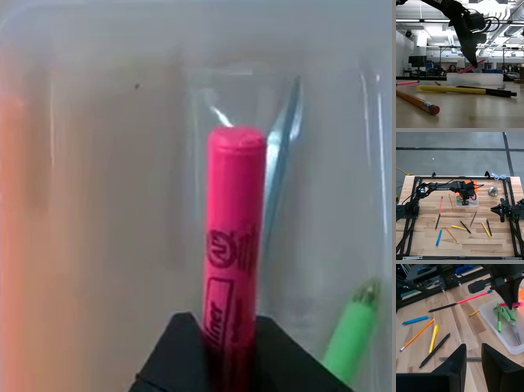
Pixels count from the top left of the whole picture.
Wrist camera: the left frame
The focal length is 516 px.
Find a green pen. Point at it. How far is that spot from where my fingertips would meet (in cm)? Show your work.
Where the fingertips would meet: at (240, 347), depth ≈ 11.0 cm
Green pen: at (353, 324), depth ≈ 16.4 cm
Forward = object depth - fingertip depth = 16.4 - 11.0 = 5.4 cm
Right of the fingertips ≈ 4.1 cm
Down from the fingertips ≈ 0.2 cm
Distance = √(forward² + right² + down²) = √(5.4² + 4.1² + 0.2²) = 6.8 cm
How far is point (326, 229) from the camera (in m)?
0.17
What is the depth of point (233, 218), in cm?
8.2
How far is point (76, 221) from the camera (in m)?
0.18
